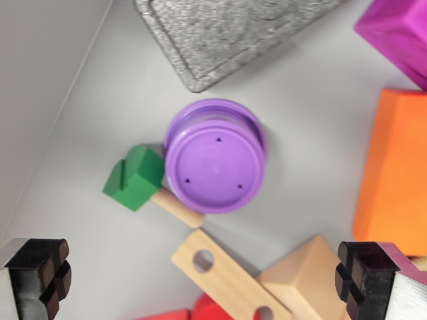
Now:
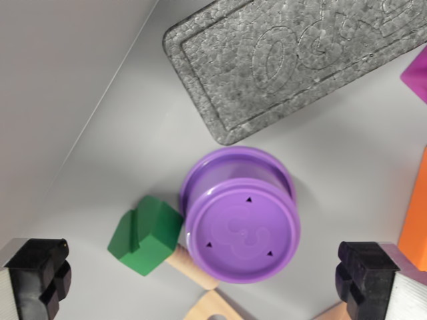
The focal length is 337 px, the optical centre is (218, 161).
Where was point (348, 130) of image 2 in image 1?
[309, 78]
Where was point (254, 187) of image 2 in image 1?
[222, 127]
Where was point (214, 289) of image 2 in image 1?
[199, 228]
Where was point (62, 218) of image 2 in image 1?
[62, 169]
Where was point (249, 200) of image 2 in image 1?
[219, 140]
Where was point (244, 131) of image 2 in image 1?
[212, 79]
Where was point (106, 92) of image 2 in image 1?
[91, 53]
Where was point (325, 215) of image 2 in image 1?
[293, 158]
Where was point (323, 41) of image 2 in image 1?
out of view
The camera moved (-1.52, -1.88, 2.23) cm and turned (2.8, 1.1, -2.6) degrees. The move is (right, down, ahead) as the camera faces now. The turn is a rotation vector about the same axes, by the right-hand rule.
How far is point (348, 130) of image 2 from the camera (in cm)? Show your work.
In image 1: (309, 78)
Lens distortion: small
With the camera's turn undone = (309, 78) rotated by (-2.8, -1.1, 2.6) degrees = (304, 100)
Parallax in x = 304 - 348 = -44 px
Pixels from centre = 304 - 218 = 86 px
Depth = (focal length * move right - pixels from centre * move ahead) / parallax = (337 * (-1.52) - 86 * 2.23) / (-44) = (-512.24 - 191.78) / (-44) = -704.02 / (-44) = 16.0 cm
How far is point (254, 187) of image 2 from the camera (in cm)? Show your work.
In image 1: (222, 127)
Lens distortion: small
With the camera's turn undone = (222, 127) rotated by (-2.8, -1.1, 2.6) degrees = (217, 144)
Parallax in y = 144 - 187 = -43 px
Pixels from centre = 144 - 161 = -17 px
Depth = (focal length * move down - pixels from centre * move ahead) / parallax = (337 * (-1.88) - (-17) * 2.23) / (-43) = (-633.56 - (-37.91)) / (-43) = -595.65 / (-43) = 13.9 cm
